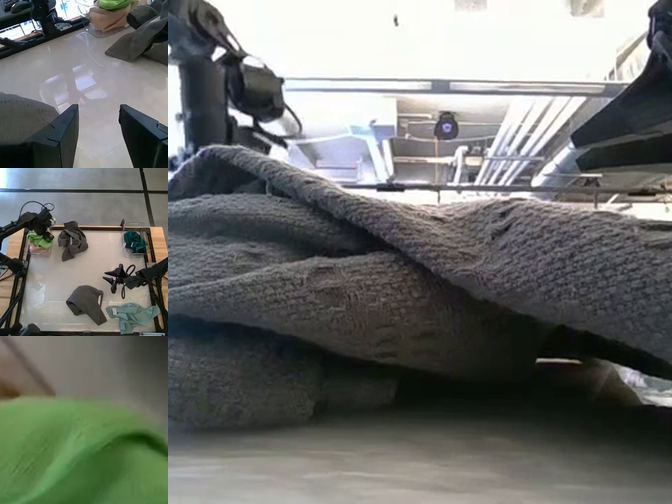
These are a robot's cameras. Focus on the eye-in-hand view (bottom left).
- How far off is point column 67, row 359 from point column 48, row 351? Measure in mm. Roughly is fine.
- 13 mm.
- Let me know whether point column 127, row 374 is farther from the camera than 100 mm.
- Yes.
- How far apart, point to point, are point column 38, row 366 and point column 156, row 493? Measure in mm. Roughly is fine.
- 123 mm.
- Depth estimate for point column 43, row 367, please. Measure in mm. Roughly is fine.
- 231 mm.
